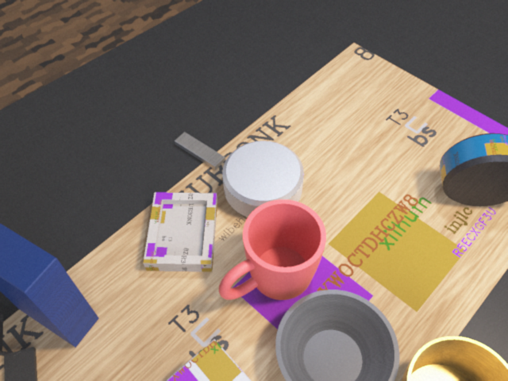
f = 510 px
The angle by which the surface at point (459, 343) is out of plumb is 2 deg.
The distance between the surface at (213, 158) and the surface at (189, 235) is 4 inches.
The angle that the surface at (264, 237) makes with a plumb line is 6 deg.
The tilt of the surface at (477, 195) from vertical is 0 deg.
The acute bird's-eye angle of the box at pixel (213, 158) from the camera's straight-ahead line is 51 deg.
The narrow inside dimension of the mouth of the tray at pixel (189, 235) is 2 inches.
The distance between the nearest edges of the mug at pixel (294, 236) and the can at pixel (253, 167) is 1 inch.
